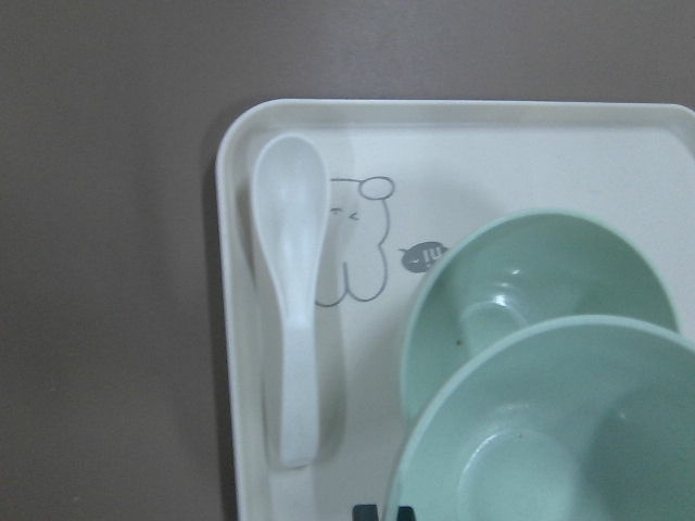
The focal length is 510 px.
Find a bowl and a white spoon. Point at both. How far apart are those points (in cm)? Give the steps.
Bowl: at (566, 423), depth ~ 21.2 cm
White spoon: at (290, 198), depth ~ 23.3 cm
Offset across the image ~ 15.3 cm
Depth offset = 23.3 - 21.2 = 2.1 cm
Distance = sqrt(offset across the image**2 + depth offset**2) = sqrt(15.3**2 + 2.1**2) = 15.4 cm
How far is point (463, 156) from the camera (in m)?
0.276
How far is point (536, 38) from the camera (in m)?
0.301
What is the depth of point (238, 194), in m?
0.237
